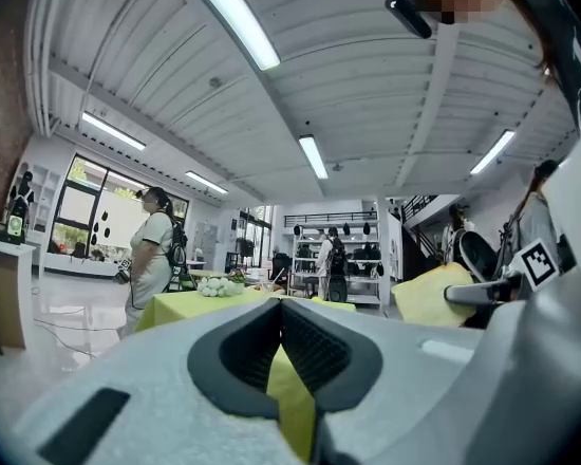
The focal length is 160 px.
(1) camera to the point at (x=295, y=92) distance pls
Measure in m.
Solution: 1.551
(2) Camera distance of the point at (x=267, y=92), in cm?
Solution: 135.8
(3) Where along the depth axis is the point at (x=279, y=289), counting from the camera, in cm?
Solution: 350.3
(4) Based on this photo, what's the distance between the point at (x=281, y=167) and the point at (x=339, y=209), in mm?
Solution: 2987
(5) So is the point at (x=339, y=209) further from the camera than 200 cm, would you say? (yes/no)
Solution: yes
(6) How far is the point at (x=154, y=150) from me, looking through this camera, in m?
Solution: 2.505
